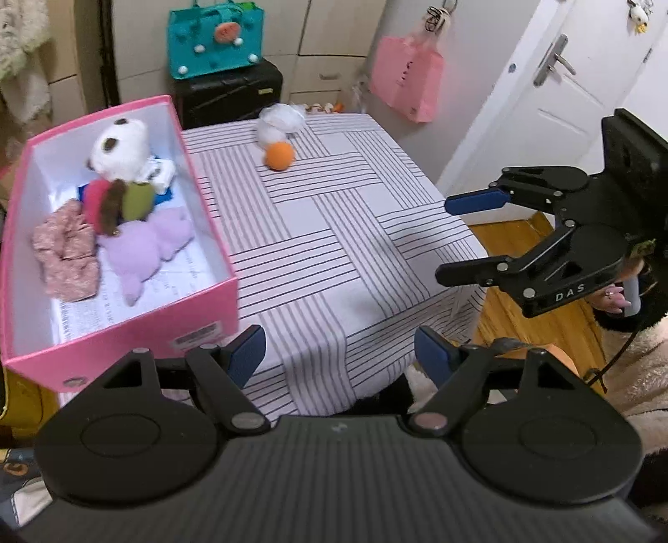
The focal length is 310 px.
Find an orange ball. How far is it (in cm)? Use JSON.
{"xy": [279, 155], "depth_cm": 41.2}
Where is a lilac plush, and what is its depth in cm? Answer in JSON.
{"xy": [146, 247], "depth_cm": 27.6}
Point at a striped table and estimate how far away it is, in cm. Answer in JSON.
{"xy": [334, 250], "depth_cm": 38.0}
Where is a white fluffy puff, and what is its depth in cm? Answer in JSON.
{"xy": [277, 119], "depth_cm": 42.0}
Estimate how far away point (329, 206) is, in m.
0.42
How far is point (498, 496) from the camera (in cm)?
3.4
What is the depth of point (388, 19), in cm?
102.2
